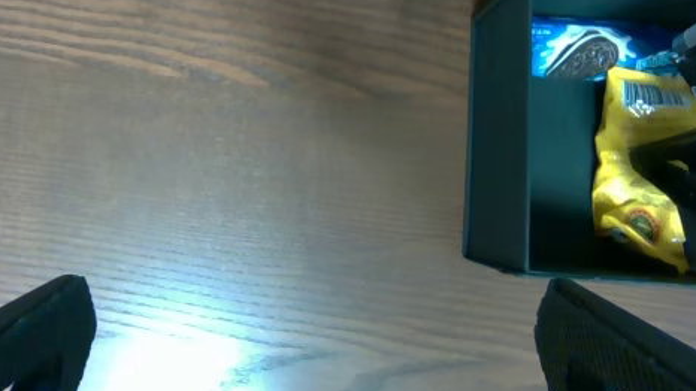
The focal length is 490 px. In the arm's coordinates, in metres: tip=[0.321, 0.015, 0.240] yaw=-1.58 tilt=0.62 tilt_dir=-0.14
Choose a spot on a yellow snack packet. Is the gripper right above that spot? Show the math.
Yellow snack packet: at (654, 109)
Going straight down, the gripper lands at: (276, 234)
Gap right in the image: about 0.251 m
Gap up in the image: about 0.085 m
Image right, in the arm's axes = (cos(yaw), sin(yaw)) = (cos(-1.58), sin(-1.58)) = (-0.009, -1.000)
Image up, in the arm's axes = (-sin(yaw), cos(yaw)) = (1.000, -0.009)
Move = gap right * image right + gap up * image up = 0.251 * (-0.009, -1.000) + 0.085 * (1.000, -0.009) = (0.083, -0.252) m
Goal = tip + move = (0.321, 0.015) + (0.083, -0.252) = (0.404, -0.237) m
Distance to move = sqrt(0.083^2 + (-0.252)^2) = 0.265 m
Lined up (within 0.02 m)? 0.265 >= 0.02, so no
